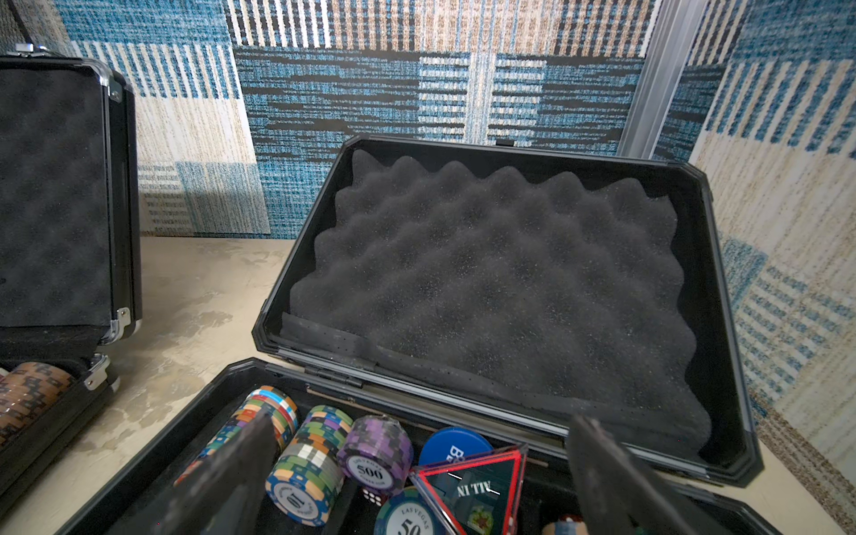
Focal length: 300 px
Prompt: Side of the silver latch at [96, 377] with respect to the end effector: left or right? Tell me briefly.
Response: Confirmed: left.

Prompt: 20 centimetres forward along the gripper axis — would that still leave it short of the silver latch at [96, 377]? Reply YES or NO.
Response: NO

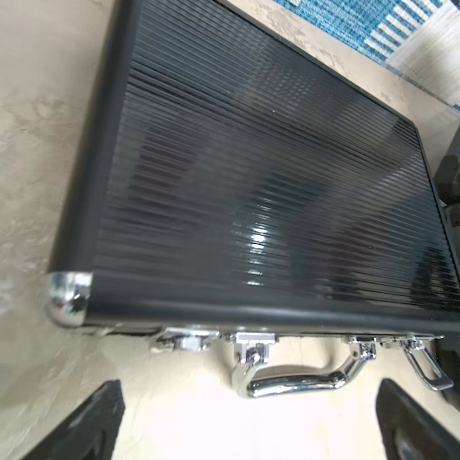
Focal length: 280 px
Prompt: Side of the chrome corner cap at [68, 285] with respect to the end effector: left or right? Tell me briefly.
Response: Confirmed: left.

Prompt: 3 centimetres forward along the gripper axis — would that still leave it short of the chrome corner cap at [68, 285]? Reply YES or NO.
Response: NO

